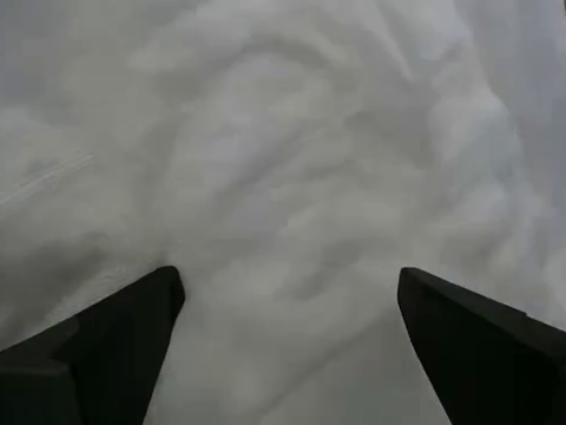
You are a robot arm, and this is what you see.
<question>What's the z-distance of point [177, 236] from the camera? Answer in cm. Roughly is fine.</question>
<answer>11 cm</answer>
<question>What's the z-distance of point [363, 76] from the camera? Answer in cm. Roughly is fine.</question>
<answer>16 cm</answer>
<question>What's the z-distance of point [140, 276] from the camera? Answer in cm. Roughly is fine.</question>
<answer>10 cm</answer>
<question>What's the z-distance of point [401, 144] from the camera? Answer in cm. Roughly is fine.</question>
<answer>17 cm</answer>
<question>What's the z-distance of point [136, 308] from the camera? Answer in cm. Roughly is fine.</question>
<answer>8 cm</answer>
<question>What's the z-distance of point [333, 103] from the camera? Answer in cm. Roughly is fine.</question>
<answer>15 cm</answer>
